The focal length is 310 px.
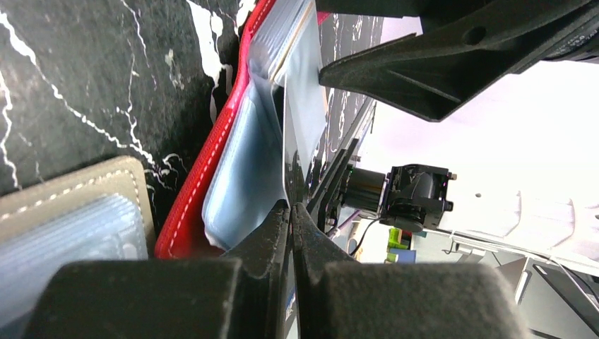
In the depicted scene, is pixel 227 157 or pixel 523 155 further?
pixel 523 155

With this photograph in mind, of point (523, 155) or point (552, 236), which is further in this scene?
point (523, 155)

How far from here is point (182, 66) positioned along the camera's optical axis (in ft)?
0.34

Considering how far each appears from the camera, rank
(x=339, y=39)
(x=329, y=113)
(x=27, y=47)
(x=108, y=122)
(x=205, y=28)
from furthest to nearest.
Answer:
(x=329, y=113) → (x=339, y=39) → (x=205, y=28) → (x=108, y=122) → (x=27, y=47)

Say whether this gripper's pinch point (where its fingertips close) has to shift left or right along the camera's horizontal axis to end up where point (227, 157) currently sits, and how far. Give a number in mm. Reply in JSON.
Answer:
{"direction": "left", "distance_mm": 22}

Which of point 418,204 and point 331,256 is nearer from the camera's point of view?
point 331,256

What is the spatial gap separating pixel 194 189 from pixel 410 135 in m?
0.66

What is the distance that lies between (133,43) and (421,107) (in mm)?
163

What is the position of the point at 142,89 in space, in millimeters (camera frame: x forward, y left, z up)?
(90, 45, 25)

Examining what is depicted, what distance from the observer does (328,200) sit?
1.290 feet

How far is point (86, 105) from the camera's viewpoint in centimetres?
7.5

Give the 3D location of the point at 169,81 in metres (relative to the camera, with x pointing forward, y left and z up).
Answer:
(0.100, 0.041, 0.030)

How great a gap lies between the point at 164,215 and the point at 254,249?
0.145 feet

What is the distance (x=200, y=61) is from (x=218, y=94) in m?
0.02

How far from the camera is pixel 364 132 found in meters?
0.64

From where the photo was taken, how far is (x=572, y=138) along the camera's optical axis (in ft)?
1.84

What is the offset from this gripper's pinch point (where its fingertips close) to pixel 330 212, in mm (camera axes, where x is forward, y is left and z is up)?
(265, -51, -37)

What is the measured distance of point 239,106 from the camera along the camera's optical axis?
0.12 m

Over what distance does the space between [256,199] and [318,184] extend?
0.21m

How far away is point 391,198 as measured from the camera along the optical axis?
423 millimetres

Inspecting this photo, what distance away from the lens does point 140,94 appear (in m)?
0.09

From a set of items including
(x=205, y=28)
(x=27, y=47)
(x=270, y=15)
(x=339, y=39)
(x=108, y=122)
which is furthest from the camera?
(x=339, y=39)

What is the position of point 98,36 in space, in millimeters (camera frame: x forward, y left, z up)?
(74, 48, 33)

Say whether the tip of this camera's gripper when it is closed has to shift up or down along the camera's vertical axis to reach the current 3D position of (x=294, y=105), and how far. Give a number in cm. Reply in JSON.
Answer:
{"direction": "up", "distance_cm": 5.1}

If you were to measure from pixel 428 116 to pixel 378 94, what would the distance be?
3.5 cm

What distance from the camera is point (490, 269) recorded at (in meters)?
0.03

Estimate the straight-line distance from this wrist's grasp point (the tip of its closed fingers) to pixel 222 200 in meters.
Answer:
0.04
